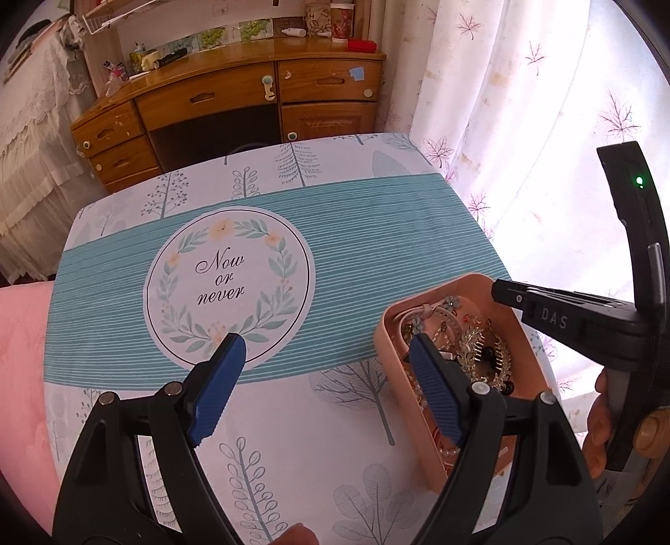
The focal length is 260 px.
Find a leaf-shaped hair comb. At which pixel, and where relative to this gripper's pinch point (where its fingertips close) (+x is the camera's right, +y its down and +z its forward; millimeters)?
(481, 348), offset (143, 45, 69)

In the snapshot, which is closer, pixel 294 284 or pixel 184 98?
pixel 294 284

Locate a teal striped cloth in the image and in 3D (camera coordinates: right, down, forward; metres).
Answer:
(355,234), at (0.032, -0.033, 0.298)

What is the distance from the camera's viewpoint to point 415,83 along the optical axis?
0.514 metres

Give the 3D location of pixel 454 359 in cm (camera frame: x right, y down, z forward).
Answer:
(11.1, 8.5, 19.3)

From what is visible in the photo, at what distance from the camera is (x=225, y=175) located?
356 millimetres

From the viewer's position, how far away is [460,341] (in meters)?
0.203

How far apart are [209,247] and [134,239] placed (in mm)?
135

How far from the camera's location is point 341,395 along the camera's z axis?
20.5cm

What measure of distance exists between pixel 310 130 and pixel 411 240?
728 millimetres

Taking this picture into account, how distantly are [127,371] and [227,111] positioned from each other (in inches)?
32.40

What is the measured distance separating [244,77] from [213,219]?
62.1cm

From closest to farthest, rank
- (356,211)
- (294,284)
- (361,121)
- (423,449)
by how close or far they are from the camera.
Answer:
(423,449) → (294,284) → (356,211) → (361,121)

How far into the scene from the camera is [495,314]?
0.218 m

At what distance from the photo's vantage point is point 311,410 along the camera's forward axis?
0.646 feet

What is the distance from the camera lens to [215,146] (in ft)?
2.719

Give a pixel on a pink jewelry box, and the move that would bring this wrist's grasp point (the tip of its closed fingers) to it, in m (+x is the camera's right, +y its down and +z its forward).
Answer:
(523, 335), offset (0.184, 0.034, 0.053)

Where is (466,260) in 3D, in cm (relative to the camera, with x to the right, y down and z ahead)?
(16.9, -0.3, 28.3)

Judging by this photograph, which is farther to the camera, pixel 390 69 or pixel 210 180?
pixel 390 69

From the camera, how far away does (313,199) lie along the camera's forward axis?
1.076 feet

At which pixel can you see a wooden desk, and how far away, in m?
(234, 100), 0.685 m
